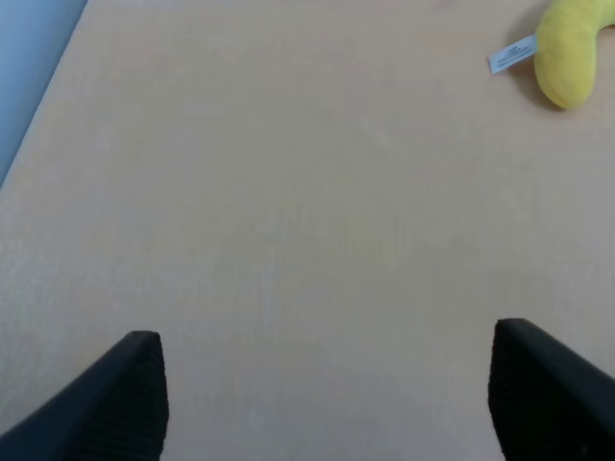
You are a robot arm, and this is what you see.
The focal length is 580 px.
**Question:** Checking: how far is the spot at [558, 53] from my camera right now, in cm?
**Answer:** 30.8 cm

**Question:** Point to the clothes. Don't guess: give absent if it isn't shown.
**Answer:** absent

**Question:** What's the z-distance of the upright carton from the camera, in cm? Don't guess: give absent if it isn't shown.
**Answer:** absent

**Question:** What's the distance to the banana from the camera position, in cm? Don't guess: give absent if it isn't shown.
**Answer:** 30.5 cm

